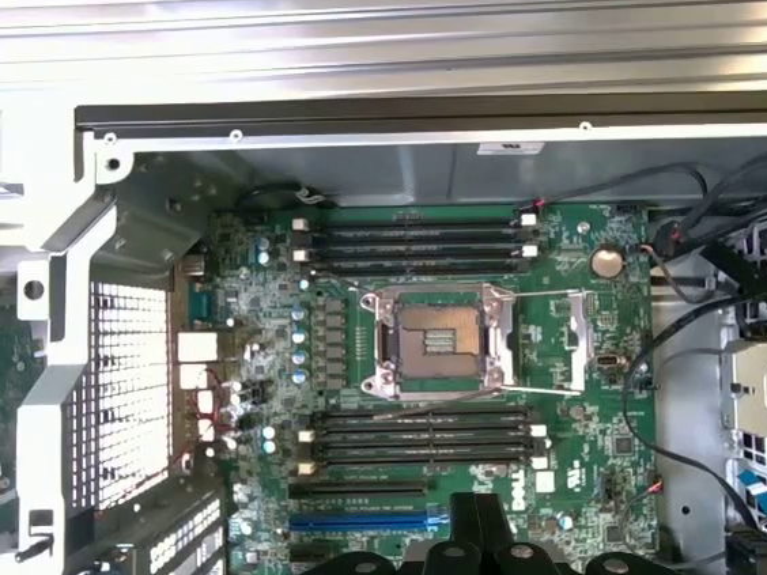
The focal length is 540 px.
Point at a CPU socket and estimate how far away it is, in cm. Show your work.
Pixel: (442, 350)
Edge pixels: (374, 342), (507, 342)
Size in pixels = 507 - 374 = 133 px
Actual size ~ 8.7 cm
Distance from the camera = focal length * actual size / size in pixels = 540 * 8.7 / 133 = 35.3 cm
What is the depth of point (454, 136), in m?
0.21
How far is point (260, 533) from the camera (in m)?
0.35
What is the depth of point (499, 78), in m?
0.38
